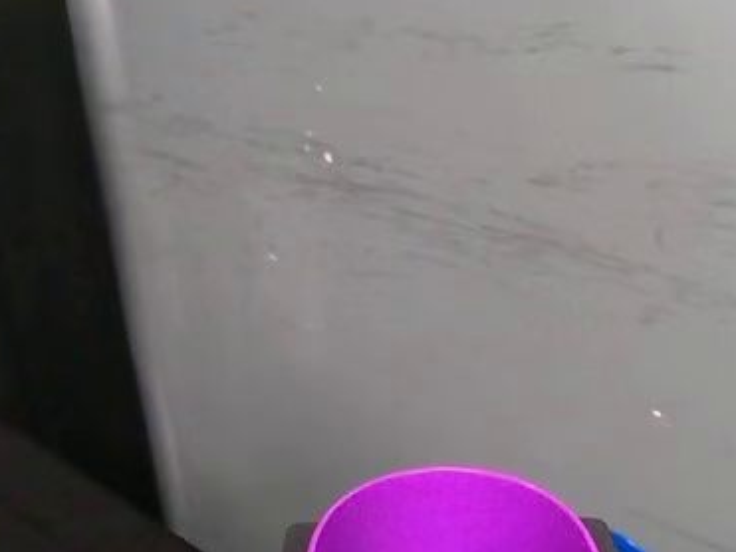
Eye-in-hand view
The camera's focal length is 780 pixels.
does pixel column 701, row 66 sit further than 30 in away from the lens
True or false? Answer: False
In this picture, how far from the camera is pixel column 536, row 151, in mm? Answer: 555 mm from the camera.
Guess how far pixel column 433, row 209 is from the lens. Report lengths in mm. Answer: Roughly 634 mm.
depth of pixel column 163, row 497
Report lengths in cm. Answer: It's 110.7 cm away.
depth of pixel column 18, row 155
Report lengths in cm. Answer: I'd say 79.9 cm.
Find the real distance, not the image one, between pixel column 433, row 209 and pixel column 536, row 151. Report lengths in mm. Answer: approx 109 mm
